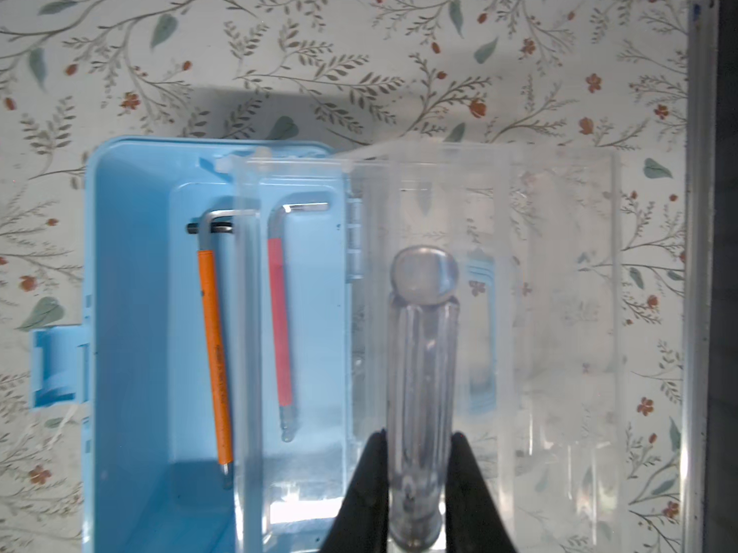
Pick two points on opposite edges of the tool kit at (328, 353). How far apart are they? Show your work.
Physical span: about 44.4 cm
Opposite edges: (33, 353), (617, 353)
Span in the image = 617 - 33 = 584 px
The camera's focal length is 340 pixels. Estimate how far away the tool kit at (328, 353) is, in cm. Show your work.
Depth = focal length * physical span / span in the image = 340 * 44.4 / 584 = 25.8 cm
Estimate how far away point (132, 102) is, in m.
0.271
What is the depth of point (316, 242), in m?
0.286
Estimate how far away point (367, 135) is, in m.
0.294
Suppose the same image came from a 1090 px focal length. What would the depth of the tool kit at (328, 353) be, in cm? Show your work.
Depth = focal length * physical span / span in the image = 1090 * 44.4 / 584 = 82.9 cm
